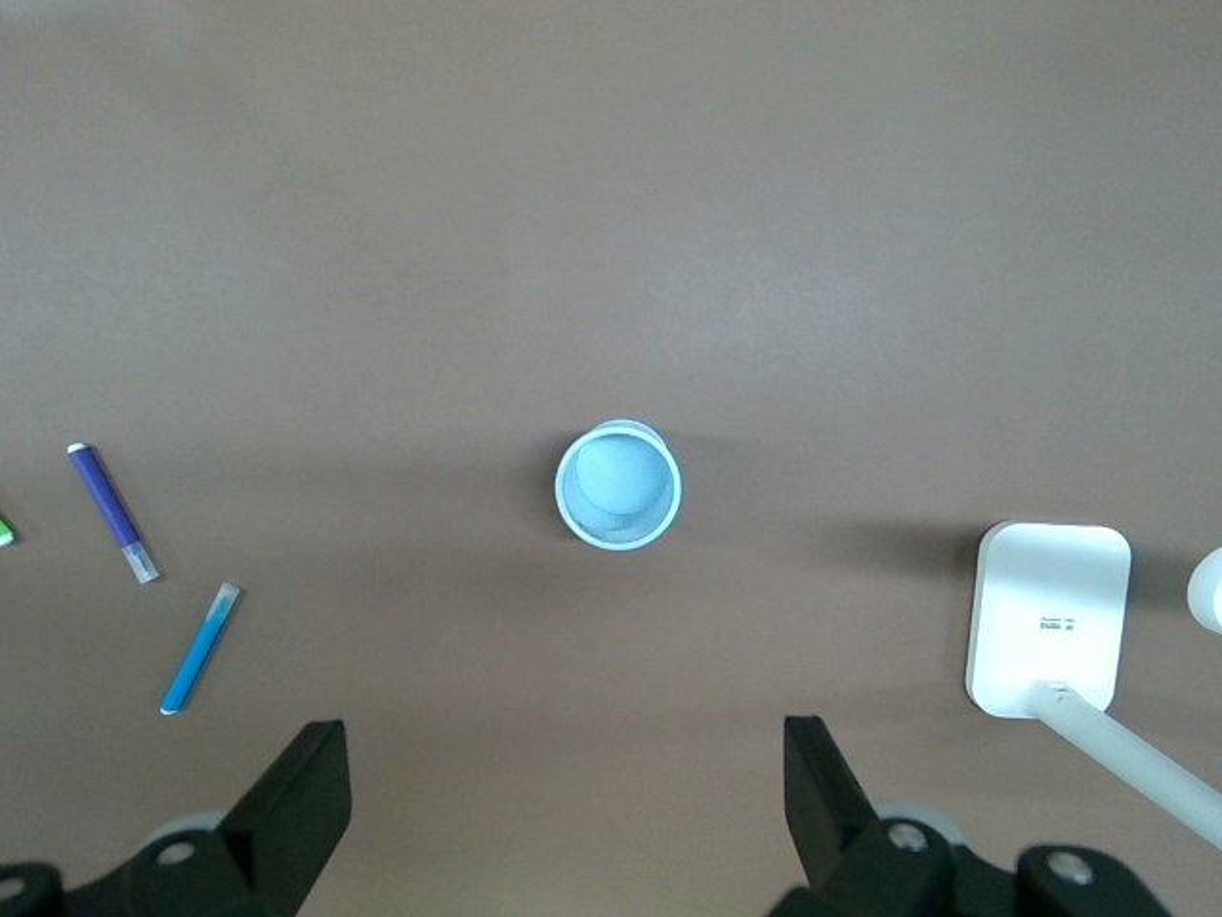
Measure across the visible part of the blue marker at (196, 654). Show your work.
Actual span ≈ 13.0 cm
Opposite edges: (167, 713), (231, 585)
Span in the image = sqrt((231 - 167)^2 + (713 - 585)^2) = 143 px
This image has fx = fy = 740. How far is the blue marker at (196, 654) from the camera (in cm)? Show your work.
Depth = focal length * actual span / span in the image = 740 * 13.0 / 143 = 67.3 cm
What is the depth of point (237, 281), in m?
0.613
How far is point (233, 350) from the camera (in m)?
0.621
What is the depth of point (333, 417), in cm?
62.5
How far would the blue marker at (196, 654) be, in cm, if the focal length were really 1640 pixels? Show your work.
Depth = focal length * actual span / span in the image = 1640 * 13.0 / 143 = 149.1 cm
